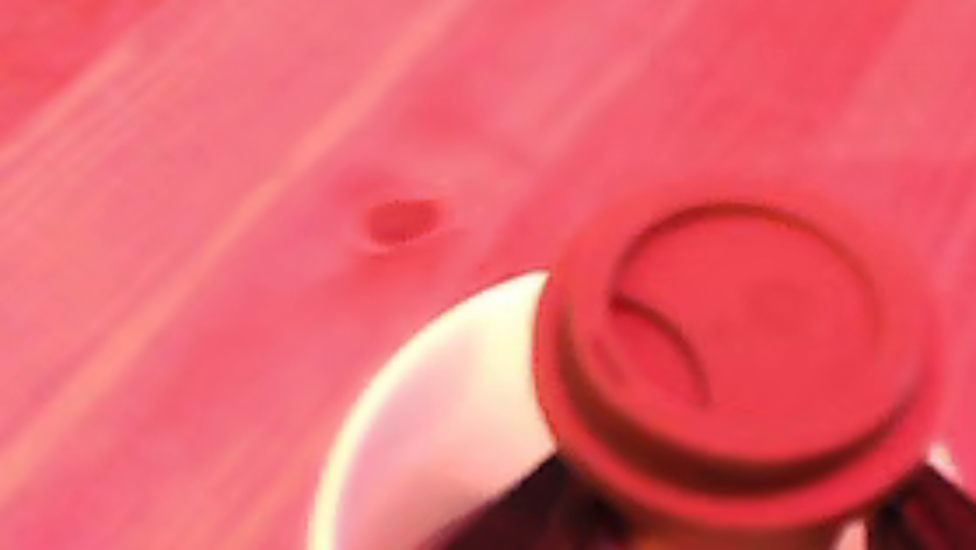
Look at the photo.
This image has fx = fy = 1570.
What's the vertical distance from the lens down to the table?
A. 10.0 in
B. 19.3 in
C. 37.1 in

A.

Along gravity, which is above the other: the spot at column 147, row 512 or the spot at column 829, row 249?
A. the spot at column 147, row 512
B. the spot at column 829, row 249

B.

